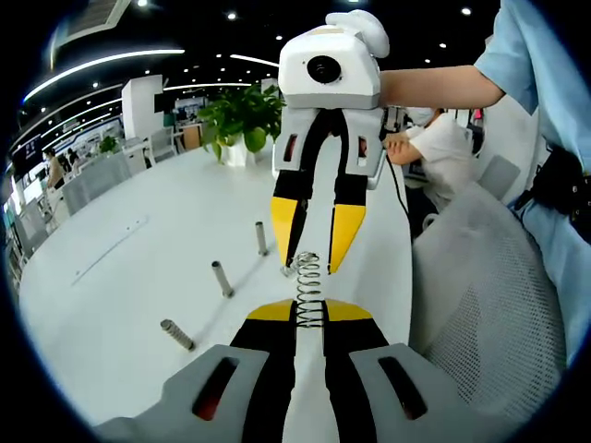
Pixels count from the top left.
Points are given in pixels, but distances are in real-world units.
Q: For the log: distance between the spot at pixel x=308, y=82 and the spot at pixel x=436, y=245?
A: 11.2in
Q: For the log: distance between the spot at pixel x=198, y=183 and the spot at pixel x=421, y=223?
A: 36.1in
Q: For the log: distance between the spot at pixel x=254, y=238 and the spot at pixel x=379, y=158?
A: 10.5in
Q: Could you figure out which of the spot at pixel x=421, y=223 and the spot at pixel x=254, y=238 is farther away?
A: the spot at pixel x=421, y=223
